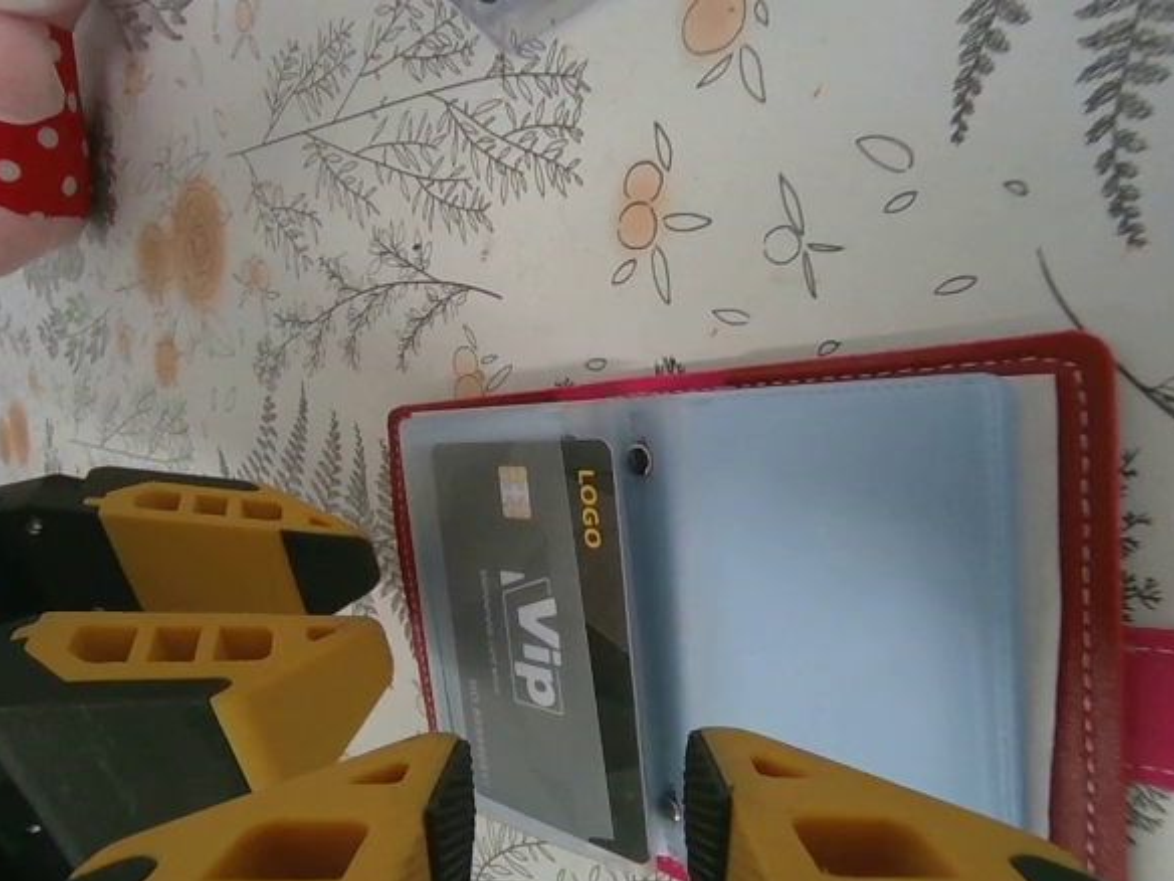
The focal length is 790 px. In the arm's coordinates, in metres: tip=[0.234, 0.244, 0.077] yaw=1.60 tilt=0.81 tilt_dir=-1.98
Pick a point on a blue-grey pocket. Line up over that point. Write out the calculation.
Blue-grey pocket: at (845, 584)
Spot straight below the gripper: (811, 644)
Error right in the picture ≈ 0.005 m
Error up in the picture ≈ 0.012 m
Picture right, in the arm's axes = (cos(yaw), sin(yaw)) = (cos(1.60), sin(1.60)) = (-0.029, 1.000)
Picture up, in the arm's axes = (-sin(yaw), cos(yaw)) = (-1.000, -0.029)
Move = error right × picture right + error up × picture up = 0.005 × (-0.029, 1.000) + 0.012 × (-1.000, -0.029) = (-0.012, 0.005) m
Target = tip + move = (0.234, 0.244) + (-0.012, 0.005) = (0.222, 0.249) m
Length of the move = √((-0.012)² + 0.005²) = 0.013 m
Lined up before moving (within 0.02 m)? 0.013 < 0.02, so yes
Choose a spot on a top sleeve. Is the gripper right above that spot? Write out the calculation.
Top sleeve: at (533, 624)
Spot straight below the gripper: (811, 644)
Error right in the picture ≈ -0.059 m
Error up in the picture ≈ -0.007 m (measured in the arm's xy plane; from this camera angle, the point appears above the landing spot)
Picture right, in the arm's axes = (cos(yaw), sin(yaw)) = (cos(1.60), sin(1.60)) = (-0.029, 1.000)
Picture up, in the arm's axes = (-sin(yaw), cos(yaw)) = (-1.000, -0.029)
Move = error right × picture right + error up × picture up = -0.059 × (-0.029, 1.000) + (-0.007) × (-1.000, -0.029) = (0.009, -0.059) m
Target = tip + move = (0.234, 0.244) + (0.009, -0.059) = (0.243, 0.185) m
Length of the move = √(0.009² + (-0.059)²) = 0.060 m
Lined up (within 0.02 m)? 0.060 ≥ 0.02, so no
